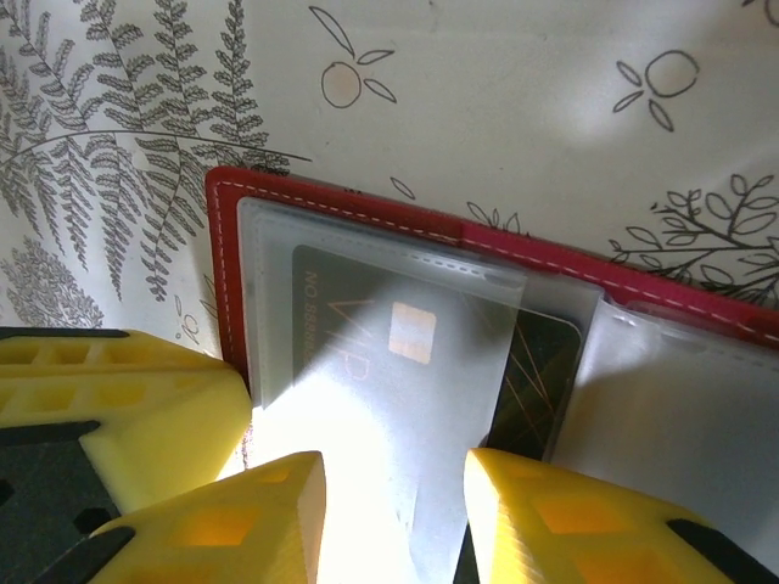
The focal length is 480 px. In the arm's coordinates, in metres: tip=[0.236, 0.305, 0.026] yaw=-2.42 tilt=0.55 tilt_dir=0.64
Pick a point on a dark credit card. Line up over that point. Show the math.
Dark credit card: at (365, 329)
Going straight down, the gripper lands at: (422, 444)
Offset right in the picture ≈ -0.014 m
Offset up in the picture ≈ 0.024 m
Picture right, in the arm's axes = (cos(yaw), sin(yaw)) = (cos(-2.42), sin(-2.42)) = (-0.751, -0.661)
Picture up, in the arm's axes = (-sin(yaw), cos(yaw)) = (0.661, -0.751)
Move = offset right × picture right + offset up × picture up = -0.014 × (-0.751, -0.661) + 0.024 × (0.661, -0.751) = (0.026, -0.009) m
Target = tip + move = (0.236, 0.305) + (0.026, -0.009) = (0.262, 0.296) m
Length of the move = √(0.026² + (-0.009)²) = 0.028 m
Lined up to begin with (within 0.02 m)? 0.028 ≥ 0.02, so no
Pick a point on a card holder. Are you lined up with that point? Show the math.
Card holder: at (304, 200)
Going straight down, the gripper lands at: (422, 444)
Offset right in the picture ≈ -0.029 m
Offset up in the picture ≈ 0.048 m
Picture right, in the arm's axes = (cos(yaw), sin(yaw)) = (cos(-2.42), sin(-2.42)) = (-0.751, -0.661)
Picture up, in the arm's axes = (-sin(yaw), cos(yaw)) = (0.661, -0.751)
Move = offset right × picture right + offset up × picture up = -0.029 × (-0.751, -0.661) + 0.048 × (0.661, -0.751) = (0.054, -0.017) m
Target = tip + move = (0.236, 0.305) + (0.054, -0.017) = (0.290, 0.288) m
Length of the move = √(0.054² + (-0.017)²) = 0.057 m
Lined up (within 0.02 m)? 0.057 ≥ 0.02, so no
